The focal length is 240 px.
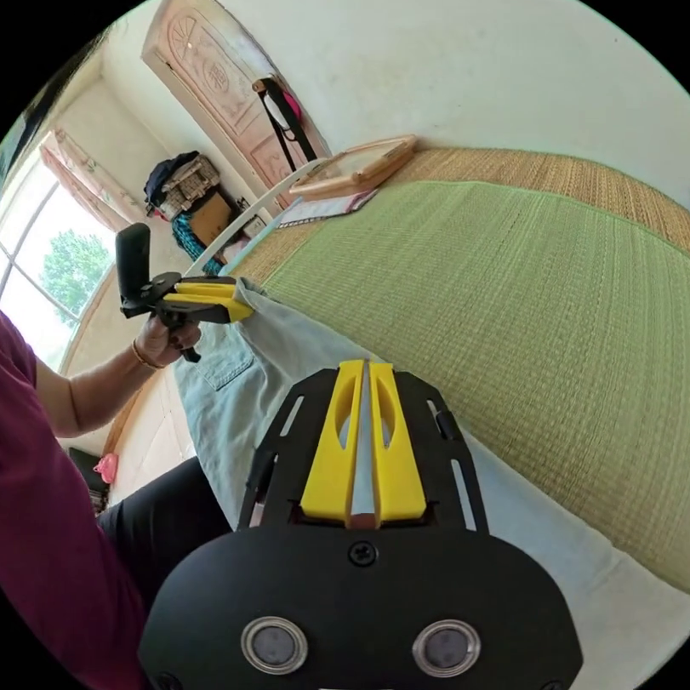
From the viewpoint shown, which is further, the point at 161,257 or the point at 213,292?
the point at 161,257

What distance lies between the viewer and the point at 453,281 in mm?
292

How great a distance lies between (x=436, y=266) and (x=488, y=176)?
12.49 inches

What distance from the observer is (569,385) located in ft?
0.53

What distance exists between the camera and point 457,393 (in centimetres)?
21.6

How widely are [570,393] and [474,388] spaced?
98 mm

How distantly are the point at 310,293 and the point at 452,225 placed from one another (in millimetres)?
272

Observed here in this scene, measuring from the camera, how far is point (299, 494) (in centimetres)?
5.9

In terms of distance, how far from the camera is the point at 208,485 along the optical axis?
1.040ft

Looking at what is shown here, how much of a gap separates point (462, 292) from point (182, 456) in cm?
169.9

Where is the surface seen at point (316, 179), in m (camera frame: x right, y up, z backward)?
(-0.103, 0.564, -0.719)

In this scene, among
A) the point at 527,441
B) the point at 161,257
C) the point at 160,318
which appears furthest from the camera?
the point at 161,257

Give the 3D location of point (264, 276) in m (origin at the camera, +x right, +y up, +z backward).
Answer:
(-0.200, 0.170, -0.568)

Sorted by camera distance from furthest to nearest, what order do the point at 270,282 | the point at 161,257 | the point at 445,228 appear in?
the point at 161,257 > the point at 270,282 > the point at 445,228

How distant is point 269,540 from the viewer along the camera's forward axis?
0.04 metres

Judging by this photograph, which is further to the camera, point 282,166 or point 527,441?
point 282,166

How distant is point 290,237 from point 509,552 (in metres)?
0.71

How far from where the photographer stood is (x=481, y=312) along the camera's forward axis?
249mm

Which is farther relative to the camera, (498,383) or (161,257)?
(161,257)

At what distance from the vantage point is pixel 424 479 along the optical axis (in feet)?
0.20

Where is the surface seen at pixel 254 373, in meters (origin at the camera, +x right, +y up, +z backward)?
(-0.139, -0.040, -0.353)

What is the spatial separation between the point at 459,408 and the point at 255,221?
6.974 ft

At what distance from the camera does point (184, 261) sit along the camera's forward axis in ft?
7.34
